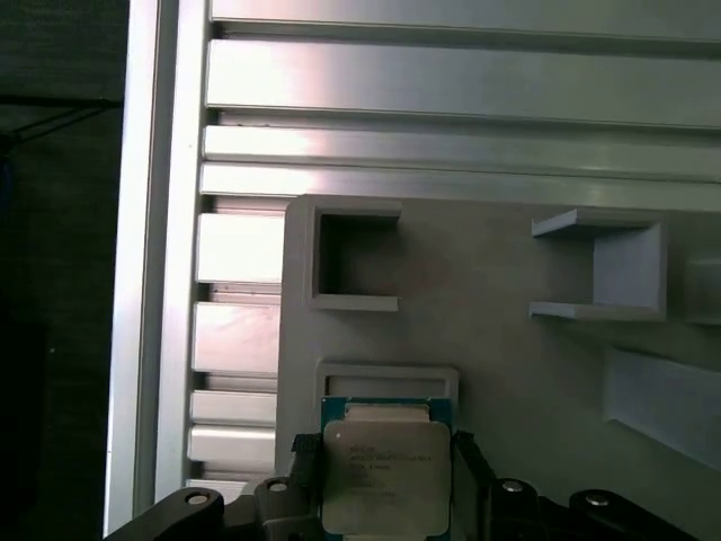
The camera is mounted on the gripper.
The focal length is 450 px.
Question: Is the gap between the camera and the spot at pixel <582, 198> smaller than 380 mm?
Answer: yes

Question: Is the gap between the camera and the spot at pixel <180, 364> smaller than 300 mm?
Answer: yes

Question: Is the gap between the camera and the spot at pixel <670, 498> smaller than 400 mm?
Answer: yes

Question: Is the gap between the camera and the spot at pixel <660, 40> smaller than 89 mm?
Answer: no

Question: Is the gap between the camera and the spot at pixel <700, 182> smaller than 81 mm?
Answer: no

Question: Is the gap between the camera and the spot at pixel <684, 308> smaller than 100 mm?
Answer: no

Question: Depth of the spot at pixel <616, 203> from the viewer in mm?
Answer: 201

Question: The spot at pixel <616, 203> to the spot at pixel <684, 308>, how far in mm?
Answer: 54

